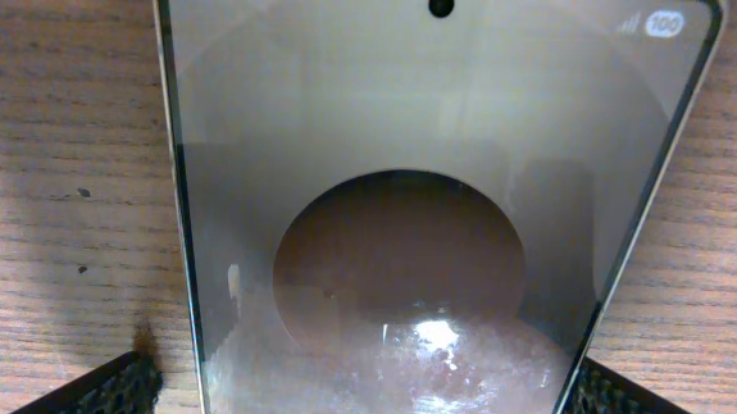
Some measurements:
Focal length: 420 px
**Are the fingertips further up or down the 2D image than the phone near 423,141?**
down

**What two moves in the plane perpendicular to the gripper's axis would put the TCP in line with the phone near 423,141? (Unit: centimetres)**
right: 1.2 centimetres, then up: 5.5 centimetres

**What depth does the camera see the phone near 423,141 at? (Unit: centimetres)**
around 7.0 centimetres

